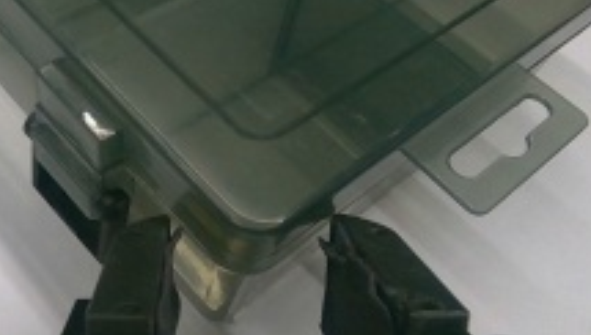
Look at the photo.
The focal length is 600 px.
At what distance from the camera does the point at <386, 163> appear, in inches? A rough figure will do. Close to 4 inches.
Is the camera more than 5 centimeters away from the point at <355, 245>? yes
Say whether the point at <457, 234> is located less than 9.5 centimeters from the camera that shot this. no
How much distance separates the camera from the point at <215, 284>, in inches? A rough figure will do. Around 4 inches.
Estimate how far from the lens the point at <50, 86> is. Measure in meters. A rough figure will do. Depth: 0.10 meters.
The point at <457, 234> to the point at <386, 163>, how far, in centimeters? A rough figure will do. My estimate is 6 centimeters.
